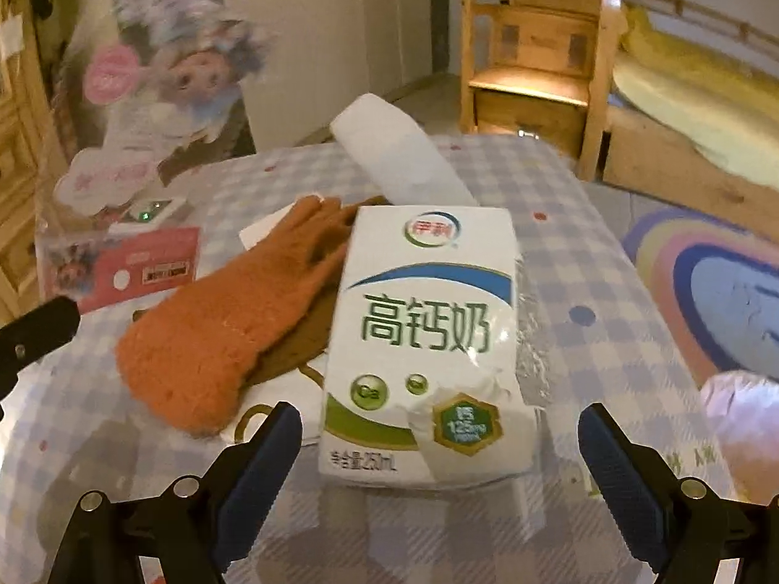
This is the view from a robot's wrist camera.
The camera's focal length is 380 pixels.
### Which is at a greater distance from the camera, the checked tablecloth at (589, 282) or the white milk carton at (428, 330)?
That would be the checked tablecloth.

### Grasp planning: width of the white milk carton at (428, 330)?
0.063 metres wide.

### Can you measure the white milk carton at (428, 330) to the checked tablecloth at (589, 282)?
About 0.131 metres, straight-line.

